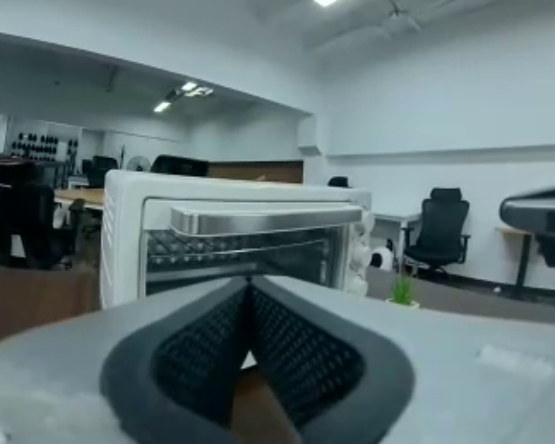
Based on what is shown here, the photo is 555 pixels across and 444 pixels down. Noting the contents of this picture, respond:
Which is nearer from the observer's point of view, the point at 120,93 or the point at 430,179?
the point at 430,179

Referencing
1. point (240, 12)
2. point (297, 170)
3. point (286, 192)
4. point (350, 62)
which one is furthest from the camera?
point (297, 170)

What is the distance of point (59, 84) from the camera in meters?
3.006

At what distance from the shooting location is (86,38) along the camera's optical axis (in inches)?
64.64

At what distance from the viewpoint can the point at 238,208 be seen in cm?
28.6

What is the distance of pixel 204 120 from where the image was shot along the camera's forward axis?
4899mm

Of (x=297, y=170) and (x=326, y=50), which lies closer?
(x=326, y=50)

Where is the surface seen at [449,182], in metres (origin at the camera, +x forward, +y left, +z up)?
(2.676, -1.931, 0.339)

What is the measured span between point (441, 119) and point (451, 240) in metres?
1.316

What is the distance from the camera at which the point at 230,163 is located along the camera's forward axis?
5.650m

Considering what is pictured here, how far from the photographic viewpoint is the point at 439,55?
236.3 centimetres

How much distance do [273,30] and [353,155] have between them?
2.131 metres

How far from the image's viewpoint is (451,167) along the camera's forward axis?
263.6 cm

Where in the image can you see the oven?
[225, 240]

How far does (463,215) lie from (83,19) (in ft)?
14.196

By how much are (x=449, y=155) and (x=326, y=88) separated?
2027 mm

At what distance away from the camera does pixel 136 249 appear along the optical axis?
8.64 inches

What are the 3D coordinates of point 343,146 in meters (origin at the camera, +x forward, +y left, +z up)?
(3.555, -0.962, 1.035)
